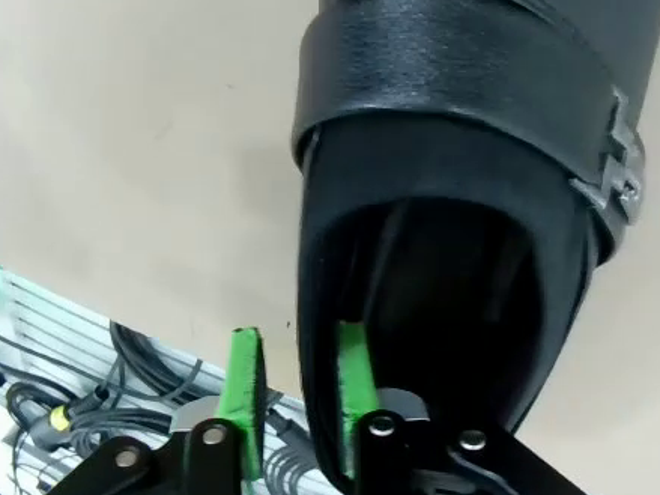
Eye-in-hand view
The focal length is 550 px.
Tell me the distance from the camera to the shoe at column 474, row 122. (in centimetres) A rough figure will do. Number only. 9
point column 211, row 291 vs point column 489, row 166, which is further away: point column 211, row 291
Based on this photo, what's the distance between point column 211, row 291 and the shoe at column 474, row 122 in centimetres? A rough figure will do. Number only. 20
